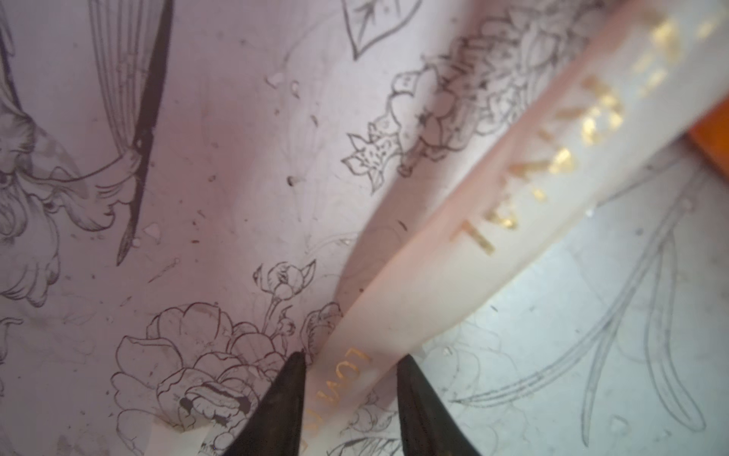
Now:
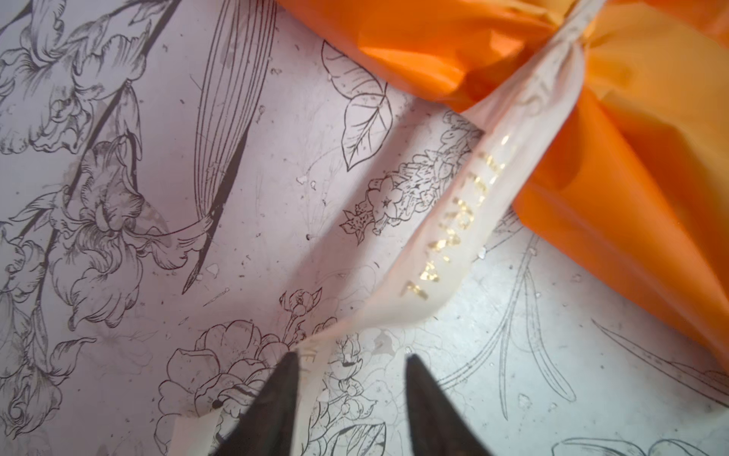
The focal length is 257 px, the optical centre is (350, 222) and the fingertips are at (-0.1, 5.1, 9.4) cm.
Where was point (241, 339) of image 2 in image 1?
[206, 327]
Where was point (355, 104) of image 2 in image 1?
out of view
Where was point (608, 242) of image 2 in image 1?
out of view
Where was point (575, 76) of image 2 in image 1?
out of view
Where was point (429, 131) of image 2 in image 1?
out of view
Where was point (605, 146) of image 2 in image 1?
out of view
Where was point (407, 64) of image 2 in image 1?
out of view
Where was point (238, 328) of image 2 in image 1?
[200, 313]
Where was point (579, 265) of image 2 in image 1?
out of view
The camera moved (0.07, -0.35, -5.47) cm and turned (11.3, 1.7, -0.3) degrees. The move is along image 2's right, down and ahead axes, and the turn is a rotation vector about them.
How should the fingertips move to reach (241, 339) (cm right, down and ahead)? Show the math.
In image 1: (206, 327)
Lens distortion: small
With the camera's turn undone = (206, 327) rotated by (-11.3, -1.7, 0.3) degrees = (178, 394)
Disparity in x = 178 − 241 = -63 px
Pixels from centre = 178 − 350 = -172 px
Depth = (focal length × move right − pixels from centre × move ahead) ÷ disparity = (257 × 0.07 − (-172) × (-5.47)) ÷ (-63) = (17.99 − 940.84) ÷ (-63) = -922.85 ÷ (-63) = 14.6 cm
Right of the camera ≈ -6.2 cm
Down from the camera ≈ 6.2 cm
From the fingertips = (right, down, depth) − fingertips = (-6.2, 6.2, 14.6) − (-0.1, 5.1, 9.4) = (-6.1, 1.1, 5.2) cm
If I closed now, would that point be between the fingertips? no
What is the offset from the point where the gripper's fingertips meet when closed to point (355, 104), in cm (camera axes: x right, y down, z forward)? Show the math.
In image 1: out of view, so can't triangulate
Estimated depth ≈ 13.6 cm
Right of the camera ≈ 0.3 cm
Down from the camera ≈ -5.9 cm
From the fingertips = (right, down, depth) − fingertips = (0.3, -5.9, 13.6) − (-0.1, 5.1, 9.4) = (0.4, -11.0, 4.2) cm
If I closed now, would that point be between the fingertips? no
